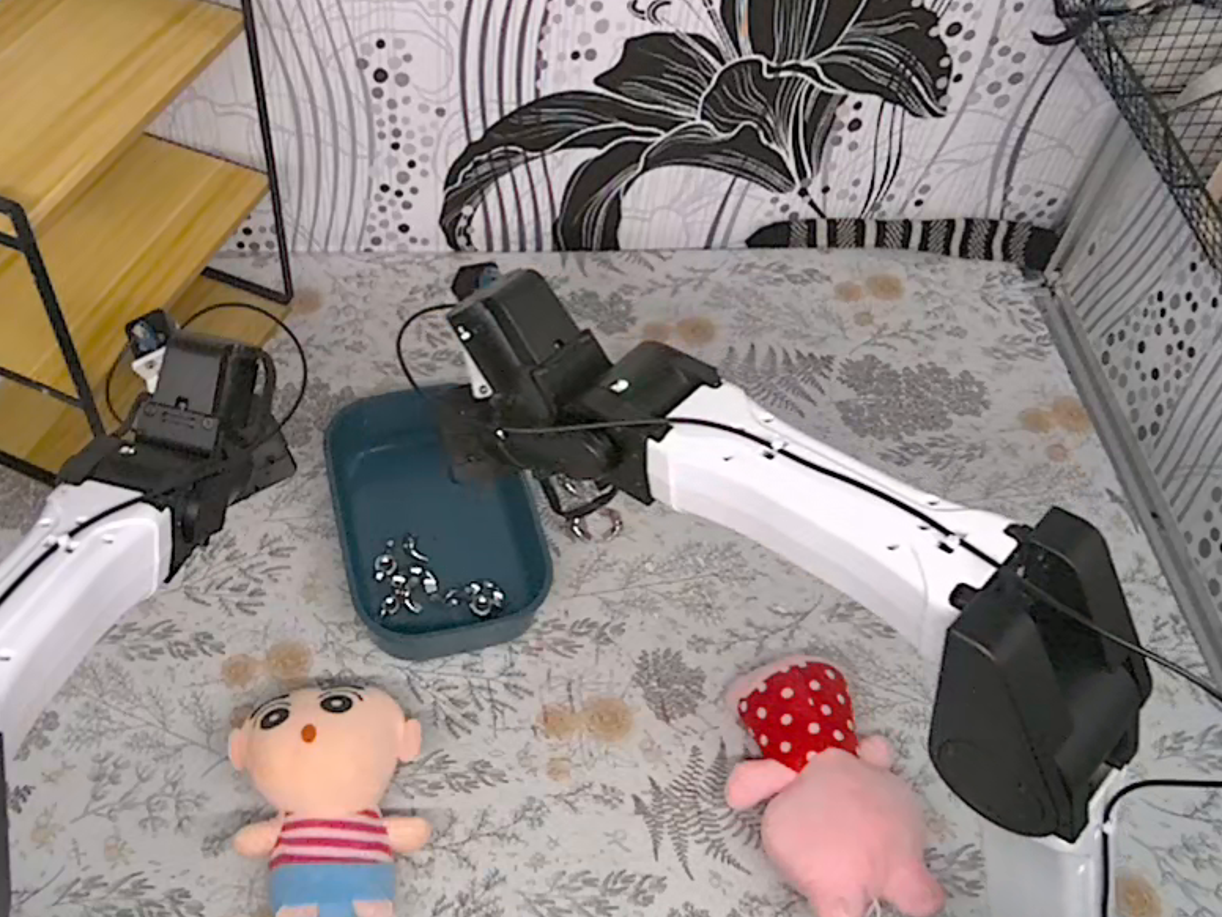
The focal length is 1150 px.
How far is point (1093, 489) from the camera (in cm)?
104.9
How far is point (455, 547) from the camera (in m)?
0.998
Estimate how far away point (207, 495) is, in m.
0.643
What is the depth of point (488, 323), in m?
0.688
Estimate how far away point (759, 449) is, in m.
0.587
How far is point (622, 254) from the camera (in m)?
1.254
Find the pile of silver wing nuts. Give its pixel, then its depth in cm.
(405, 583), 97.9 cm
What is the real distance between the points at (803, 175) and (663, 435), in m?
0.687
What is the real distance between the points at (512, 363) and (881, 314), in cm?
64.1
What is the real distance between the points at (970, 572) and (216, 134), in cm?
86.0
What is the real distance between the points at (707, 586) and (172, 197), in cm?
59.0
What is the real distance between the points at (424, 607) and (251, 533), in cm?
17.7
